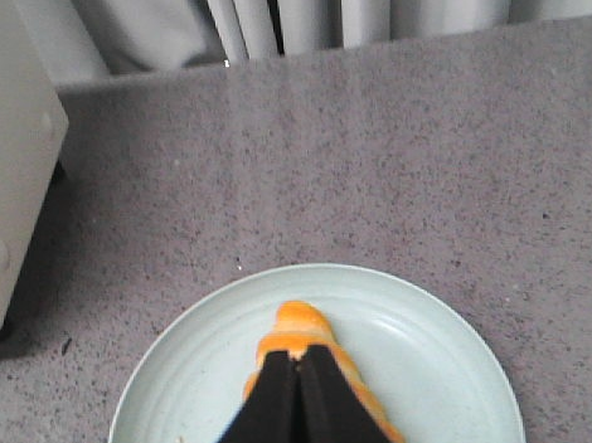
Tell me if the surface at (190, 39) is beyond 50 in from the camera.
A) No B) Yes
Answer: A) No
How far into the scene is the surface at (417, 379), counting from the camera?
A) 6.5 in B) 13.2 in
Answer: B) 13.2 in
How much more distant from the viewpoint is the surface at (139, 264) than the surface at (182, 371)?
A) 2.9 in B) 1.4 in
Answer: A) 2.9 in
